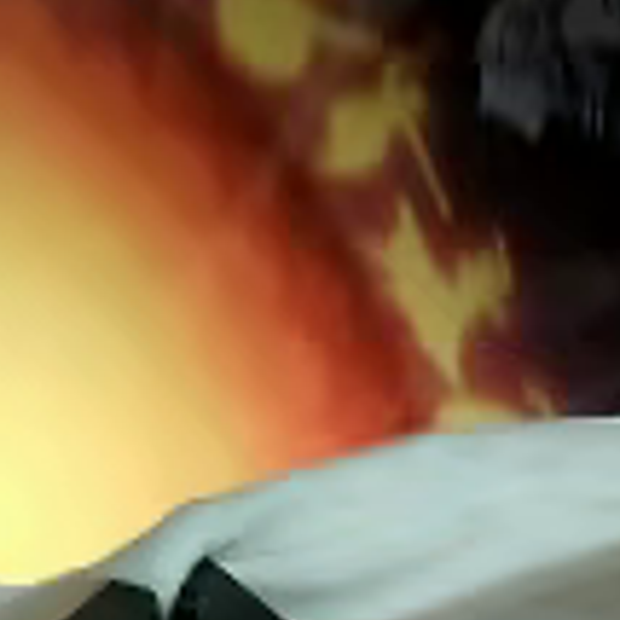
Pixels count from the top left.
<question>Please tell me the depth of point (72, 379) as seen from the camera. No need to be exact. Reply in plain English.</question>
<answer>Approximately 719 millimeters.</answer>
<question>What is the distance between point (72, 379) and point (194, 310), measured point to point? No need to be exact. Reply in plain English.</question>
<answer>Approximately 89 millimeters.</answer>
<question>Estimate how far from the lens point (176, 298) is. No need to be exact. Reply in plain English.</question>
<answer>The depth is 773 millimeters.</answer>
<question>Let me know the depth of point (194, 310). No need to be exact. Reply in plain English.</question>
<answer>775 millimeters.</answer>
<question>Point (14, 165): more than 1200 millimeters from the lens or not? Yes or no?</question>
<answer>no</answer>
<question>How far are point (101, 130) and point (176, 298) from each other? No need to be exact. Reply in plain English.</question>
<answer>Around 109 millimeters, point to point.</answer>
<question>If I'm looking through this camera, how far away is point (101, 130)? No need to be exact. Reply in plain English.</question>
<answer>Approximately 794 millimeters.</answer>
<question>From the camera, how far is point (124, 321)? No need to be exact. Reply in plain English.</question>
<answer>It's 749 millimeters away.</answer>
